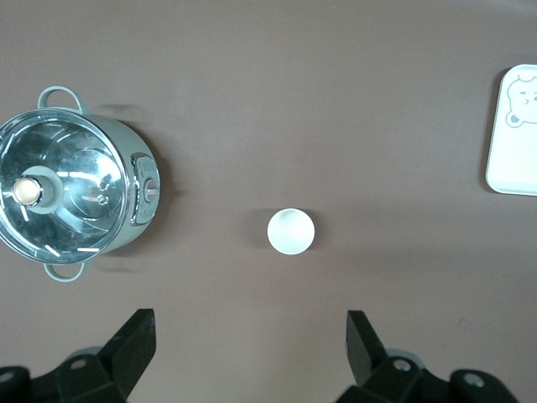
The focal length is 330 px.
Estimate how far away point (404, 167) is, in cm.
59.5
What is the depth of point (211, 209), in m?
0.628
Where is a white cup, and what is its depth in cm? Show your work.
Location: (291, 230)
Edges: (268, 231), (314, 231)
Size in the image = 314 − 268 = 46 px
Actual size ≈ 7.6 cm
Depth = focal length × actual size / size in the image = 330 × 7.6 / 46 = 54.5 cm
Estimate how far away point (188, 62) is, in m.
0.597
